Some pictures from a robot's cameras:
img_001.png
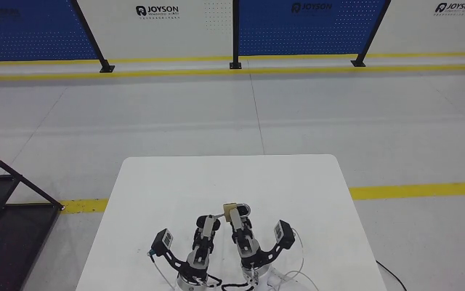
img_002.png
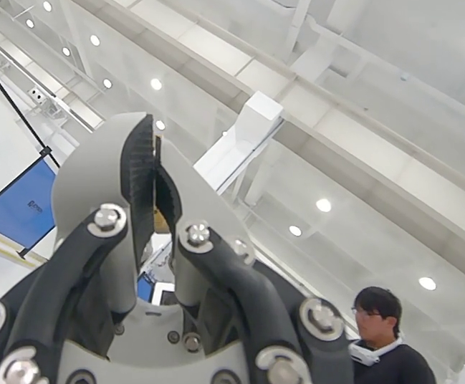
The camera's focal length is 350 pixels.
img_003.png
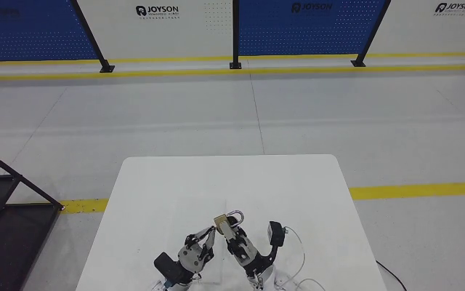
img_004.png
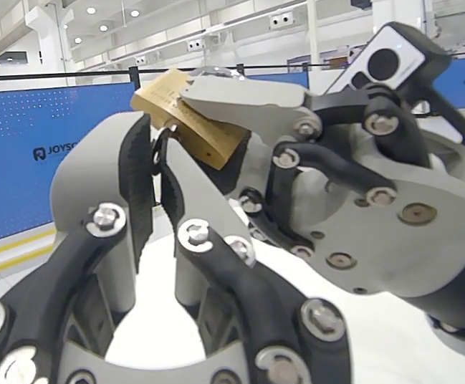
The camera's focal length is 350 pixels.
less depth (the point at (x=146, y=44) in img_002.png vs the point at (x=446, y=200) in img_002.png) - The point at (x=446, y=200) in img_002.png.
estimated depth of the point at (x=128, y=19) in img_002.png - 5.44 m.
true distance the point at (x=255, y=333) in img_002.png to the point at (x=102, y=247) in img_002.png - 0.05 m.
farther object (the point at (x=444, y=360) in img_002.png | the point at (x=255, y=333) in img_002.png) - The point at (x=444, y=360) in img_002.png.
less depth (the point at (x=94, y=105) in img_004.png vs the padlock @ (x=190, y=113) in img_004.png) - The padlock @ (x=190, y=113) in img_004.png.
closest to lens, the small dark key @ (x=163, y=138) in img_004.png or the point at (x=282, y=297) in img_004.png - The point at (x=282, y=297) in img_004.png.
